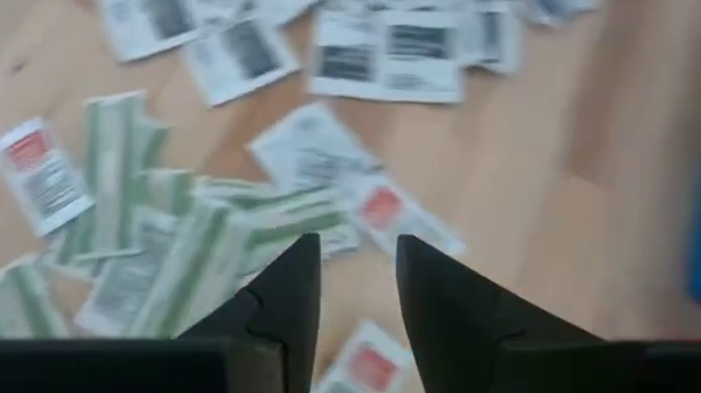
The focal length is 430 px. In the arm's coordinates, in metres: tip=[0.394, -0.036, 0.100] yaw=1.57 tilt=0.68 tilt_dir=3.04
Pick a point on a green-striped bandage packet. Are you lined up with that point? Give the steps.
Green-striped bandage packet: pixel (9, 296)
Spot straight below the gripper: (321, 282)
Error right in the picture: about -0.151 m
Error up in the picture: about -0.009 m
Picture right, in the arm's axes = (cos(yaw), sin(yaw)) = (cos(1.57), sin(1.57)) = (0.001, 1.000)
Picture up, in the arm's axes = (-sin(yaw), cos(yaw)) = (-1.000, 0.001)
Move = error right * picture right + error up * picture up = -0.151 * (0.001, 1.000) + (-0.009) * (-1.000, 0.001) = (0.009, -0.151) m
Target = tip + move = (0.394, -0.036) + (0.009, -0.151) = (0.403, -0.187) m
Length of the move = sqrt(0.009^2 + (-0.151)^2) = 0.151 m
Lined up (within 0.02 m)? 0.151 >= 0.02, so no
